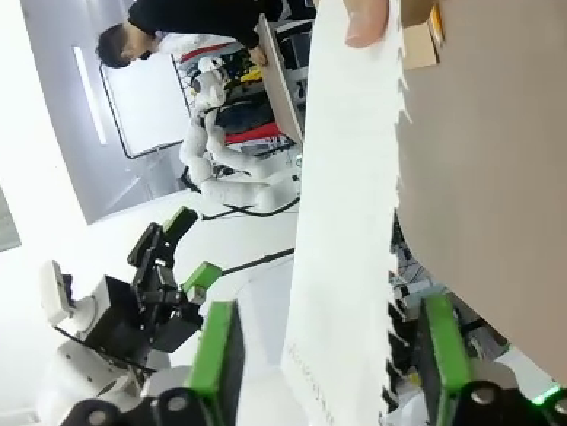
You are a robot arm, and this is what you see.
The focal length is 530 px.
What's the as-the-crow-flies distance from the surface at 24,196 to the surface at 121,114, in m? -> It comes to 1.11 meters.
Compare the depth of the surface at 443,187 and the surface at 9,18. Which is farther? -> The surface at 9,18 is more distant.
Please report the distance between the lens and the surface at 171,333. Use m. -> Depth: 0.53 meters.
Which lies at a shorter distance from the camera: the surface at 19,5 or the surface at 121,114? -> Pretty sure it's the surface at 19,5.
What is the depth value of the surface at 24,196, in m? -> It's roughly 3.56 meters from the lens.
Would you say the surface at 155,91 sits under 7.8 meters away from the camera? Write 1 for yes and 0 for no. -> 1
